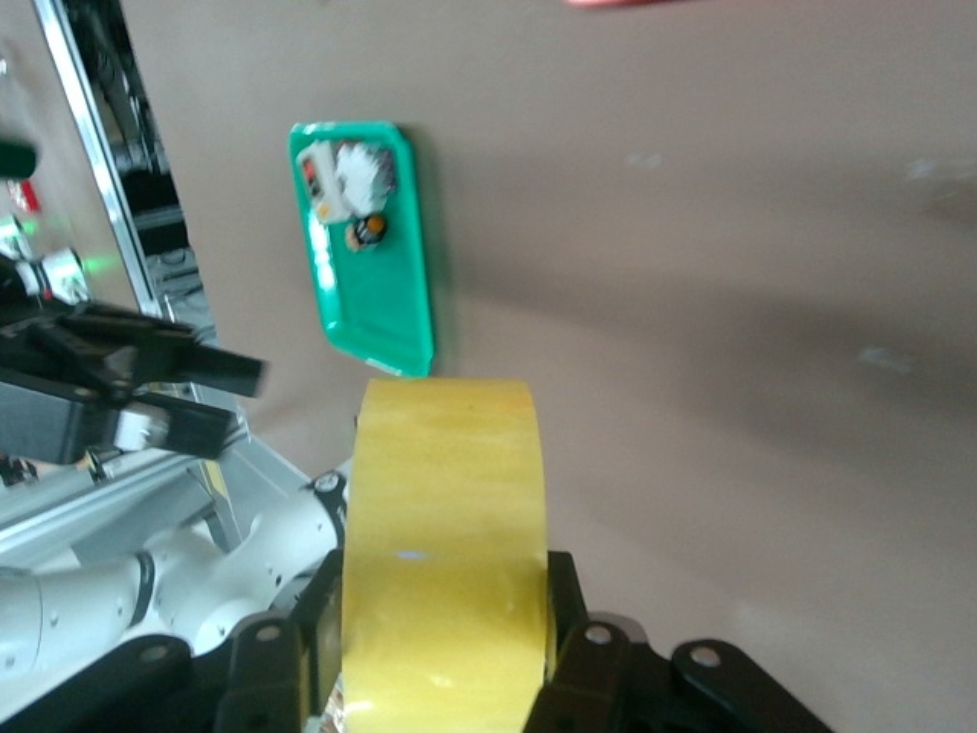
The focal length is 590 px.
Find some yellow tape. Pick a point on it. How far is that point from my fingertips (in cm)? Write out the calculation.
Where the fingertips would meet: at (453, 584), depth ~ 16.4 cm
Yellow tape: at (446, 533), depth ~ 14.8 cm
Forward = object depth - fingertip depth = 14.8 - 16.4 = -1.6 cm
Right of the fingertips ~ -0.1 cm
Down from the fingertips ~ -1.8 cm
Distance = sqrt(forward**2 + right**2 + down**2) = sqrt((-1.6)**2 + (-0.1)**2 + (-1.8)**2) = 2.4 cm
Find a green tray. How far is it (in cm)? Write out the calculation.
Location: (371, 293)
Opposite edges: (347, 122), (374, 365)
Span in pixels = sqrt((374 - 347)**2 + (365 - 122)**2) = 244 px
True span ~ 33.8 cm
Distance = focal length * true span / span in pixels = 590 * 33.8 / 244 = 81.7 cm
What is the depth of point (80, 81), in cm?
163.2
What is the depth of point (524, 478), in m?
0.156
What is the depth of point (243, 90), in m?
0.935
